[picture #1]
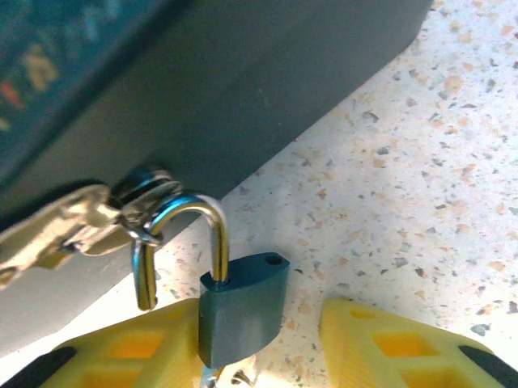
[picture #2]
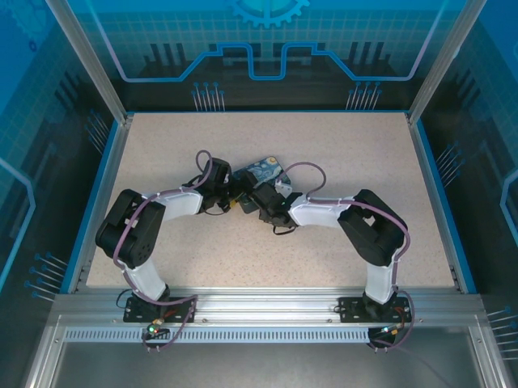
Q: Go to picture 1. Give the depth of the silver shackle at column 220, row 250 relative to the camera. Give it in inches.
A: ~3.0 inches
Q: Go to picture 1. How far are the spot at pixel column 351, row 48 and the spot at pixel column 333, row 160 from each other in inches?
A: ~1.4 inches
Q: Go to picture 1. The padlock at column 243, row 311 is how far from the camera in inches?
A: ~3.2 inches
